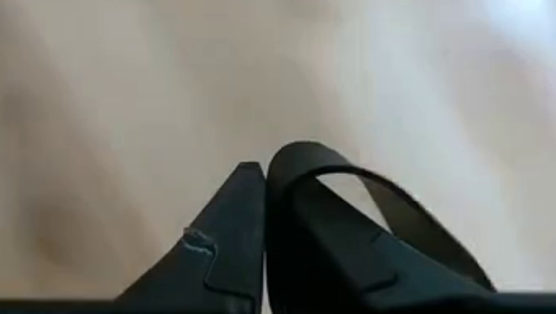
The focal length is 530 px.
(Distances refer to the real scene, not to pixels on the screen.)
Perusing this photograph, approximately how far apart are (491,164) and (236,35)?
0.10 m

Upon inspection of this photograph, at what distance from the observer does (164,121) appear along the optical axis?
0.16 m

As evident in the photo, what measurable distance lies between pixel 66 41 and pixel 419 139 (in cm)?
12.4

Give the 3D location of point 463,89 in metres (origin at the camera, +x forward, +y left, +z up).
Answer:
(0.202, -0.068, 0.025)

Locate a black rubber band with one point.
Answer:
(358, 188)

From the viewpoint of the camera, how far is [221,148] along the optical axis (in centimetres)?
17.0

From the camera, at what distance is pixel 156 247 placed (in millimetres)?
160

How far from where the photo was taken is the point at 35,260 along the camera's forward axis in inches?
5.85

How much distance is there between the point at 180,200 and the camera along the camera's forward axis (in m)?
0.16

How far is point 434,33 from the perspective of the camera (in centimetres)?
20.0

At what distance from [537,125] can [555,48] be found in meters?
0.03

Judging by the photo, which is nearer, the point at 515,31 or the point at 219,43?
the point at 219,43

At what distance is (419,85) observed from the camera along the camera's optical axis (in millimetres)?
195

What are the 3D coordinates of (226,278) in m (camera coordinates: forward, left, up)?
(0.063, 0.006, -0.014)

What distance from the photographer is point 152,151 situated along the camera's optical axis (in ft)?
0.53

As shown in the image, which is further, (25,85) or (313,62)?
(313,62)

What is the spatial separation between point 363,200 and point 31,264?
10.7cm
